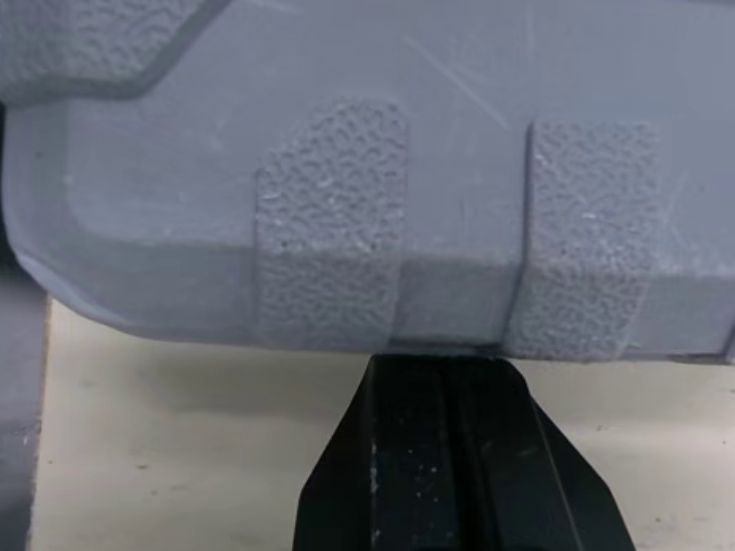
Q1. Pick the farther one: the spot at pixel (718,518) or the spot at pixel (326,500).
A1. the spot at pixel (718,518)

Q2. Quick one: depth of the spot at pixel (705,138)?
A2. 6.0 centimetres

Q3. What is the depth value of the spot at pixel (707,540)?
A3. 11.1 centimetres

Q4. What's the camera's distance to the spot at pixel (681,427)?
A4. 11.0 centimetres

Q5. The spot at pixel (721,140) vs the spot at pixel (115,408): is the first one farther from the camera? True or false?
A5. false

